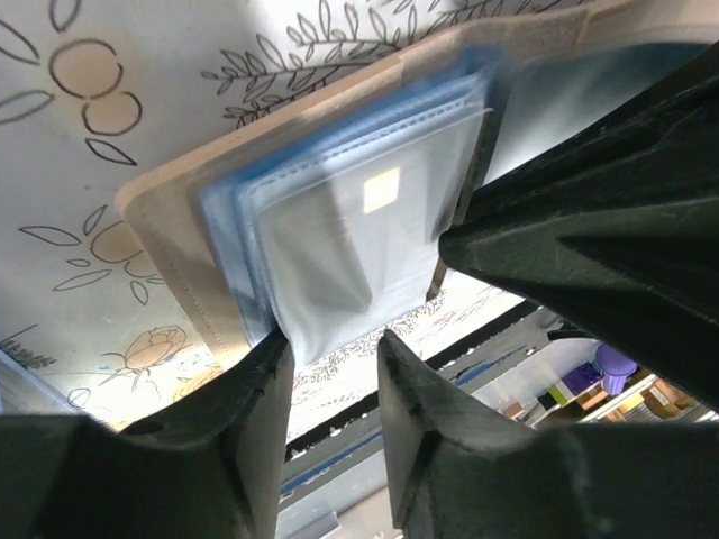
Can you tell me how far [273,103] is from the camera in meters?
0.090

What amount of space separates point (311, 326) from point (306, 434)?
0.507ft

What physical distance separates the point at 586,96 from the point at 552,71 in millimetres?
19

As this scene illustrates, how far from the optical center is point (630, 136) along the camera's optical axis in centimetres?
10.2

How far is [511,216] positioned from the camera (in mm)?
112

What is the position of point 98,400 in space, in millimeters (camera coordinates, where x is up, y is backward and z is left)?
(-37, -134, 75)

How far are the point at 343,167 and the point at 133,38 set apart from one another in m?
0.045

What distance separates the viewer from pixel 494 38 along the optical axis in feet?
0.342

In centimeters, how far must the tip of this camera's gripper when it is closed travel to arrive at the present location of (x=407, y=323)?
7.6

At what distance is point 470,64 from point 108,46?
71 mm

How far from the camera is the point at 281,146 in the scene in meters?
0.095

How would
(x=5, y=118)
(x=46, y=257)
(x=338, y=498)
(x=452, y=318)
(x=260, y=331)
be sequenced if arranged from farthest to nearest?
(x=338, y=498)
(x=452, y=318)
(x=260, y=331)
(x=46, y=257)
(x=5, y=118)

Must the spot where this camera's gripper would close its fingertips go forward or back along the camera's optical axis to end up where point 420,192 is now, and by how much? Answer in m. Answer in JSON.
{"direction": "back", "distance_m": 0.030}

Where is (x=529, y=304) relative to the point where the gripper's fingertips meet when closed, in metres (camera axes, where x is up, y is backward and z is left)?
(-0.002, -0.163, -0.117)

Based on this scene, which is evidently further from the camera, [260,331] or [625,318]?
[260,331]

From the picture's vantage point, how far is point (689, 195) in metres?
0.079

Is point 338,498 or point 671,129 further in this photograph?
point 338,498

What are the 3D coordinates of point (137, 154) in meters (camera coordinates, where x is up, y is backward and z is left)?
(0.020, -0.082, 0.039)

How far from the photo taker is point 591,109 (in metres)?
0.138

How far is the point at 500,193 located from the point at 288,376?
7.5 centimetres

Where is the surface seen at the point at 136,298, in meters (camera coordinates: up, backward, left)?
(-0.007, -0.110, 0.052)

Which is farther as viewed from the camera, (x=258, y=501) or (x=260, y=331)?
(x=260, y=331)

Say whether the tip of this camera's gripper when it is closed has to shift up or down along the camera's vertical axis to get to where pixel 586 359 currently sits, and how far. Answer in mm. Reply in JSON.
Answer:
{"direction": "down", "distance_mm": 105}

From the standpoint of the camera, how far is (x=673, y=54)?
137mm

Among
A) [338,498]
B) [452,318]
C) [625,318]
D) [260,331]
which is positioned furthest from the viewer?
[338,498]

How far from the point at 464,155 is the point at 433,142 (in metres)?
0.013

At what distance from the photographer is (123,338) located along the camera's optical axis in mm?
119
